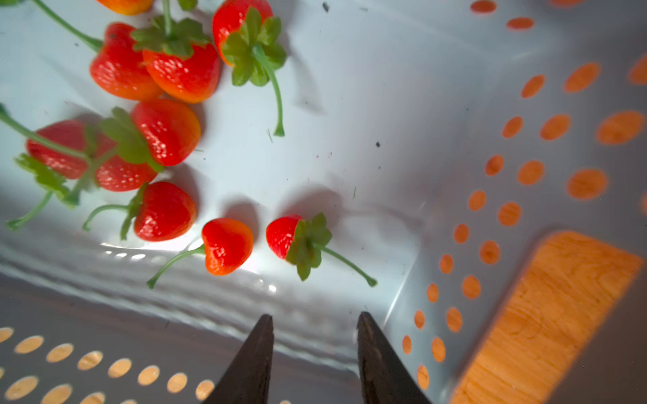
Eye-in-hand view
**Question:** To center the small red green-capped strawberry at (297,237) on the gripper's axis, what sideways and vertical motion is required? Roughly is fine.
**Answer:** Left 1cm / up 3cm.

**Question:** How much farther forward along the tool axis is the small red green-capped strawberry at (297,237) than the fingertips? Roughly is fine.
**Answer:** Approx. 2cm.

